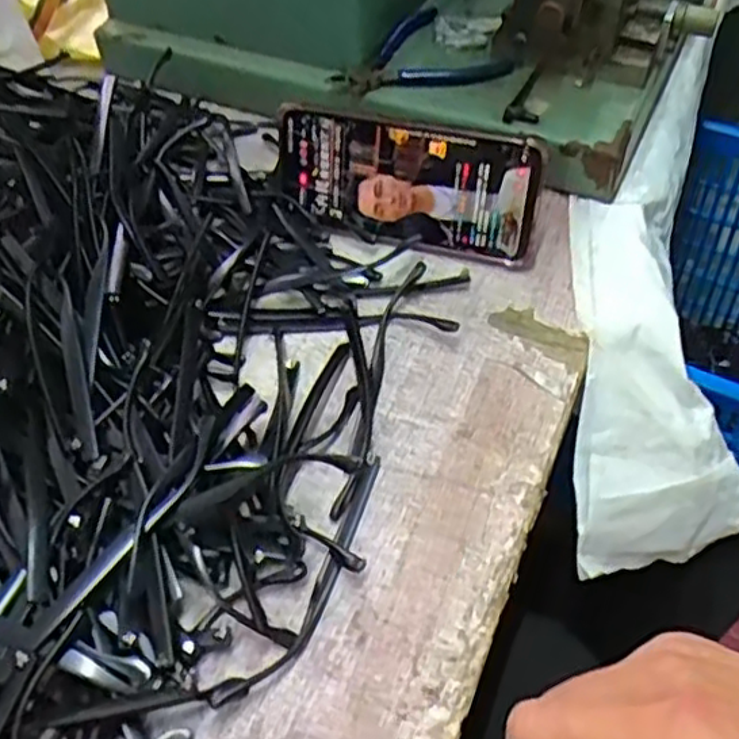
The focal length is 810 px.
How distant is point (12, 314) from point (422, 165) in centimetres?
24.3

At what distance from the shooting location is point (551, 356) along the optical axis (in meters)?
0.455

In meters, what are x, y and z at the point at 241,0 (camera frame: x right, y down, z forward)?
(-0.091, -0.262, 0.569)

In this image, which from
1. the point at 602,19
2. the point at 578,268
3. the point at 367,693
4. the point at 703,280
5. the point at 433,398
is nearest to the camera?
the point at 367,693

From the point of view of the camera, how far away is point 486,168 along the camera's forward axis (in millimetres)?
467

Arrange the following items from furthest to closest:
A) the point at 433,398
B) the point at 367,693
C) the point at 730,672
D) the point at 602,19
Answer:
the point at 602,19 > the point at 433,398 > the point at 367,693 > the point at 730,672

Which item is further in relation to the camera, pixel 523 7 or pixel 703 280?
pixel 703 280

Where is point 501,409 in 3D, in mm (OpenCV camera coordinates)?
(71, 21, 431)

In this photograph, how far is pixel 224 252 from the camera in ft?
1.606

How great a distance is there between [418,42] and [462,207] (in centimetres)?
17.4

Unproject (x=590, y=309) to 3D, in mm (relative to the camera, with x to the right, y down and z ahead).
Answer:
(129, -35, 466)

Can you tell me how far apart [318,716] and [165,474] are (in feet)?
0.410

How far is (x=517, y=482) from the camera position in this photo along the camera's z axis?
40.3cm

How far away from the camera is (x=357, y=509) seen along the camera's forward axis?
1.291ft

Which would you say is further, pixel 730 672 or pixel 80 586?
pixel 80 586

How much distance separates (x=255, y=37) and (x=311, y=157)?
0.490ft

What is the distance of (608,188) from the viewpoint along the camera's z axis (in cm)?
52.0

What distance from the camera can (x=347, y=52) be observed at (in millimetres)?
551

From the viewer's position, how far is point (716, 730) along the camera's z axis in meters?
0.221

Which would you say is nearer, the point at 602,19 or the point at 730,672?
the point at 730,672

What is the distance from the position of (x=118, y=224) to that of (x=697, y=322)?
3.831ft

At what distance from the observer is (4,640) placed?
0.334m

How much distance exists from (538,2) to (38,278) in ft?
1.166
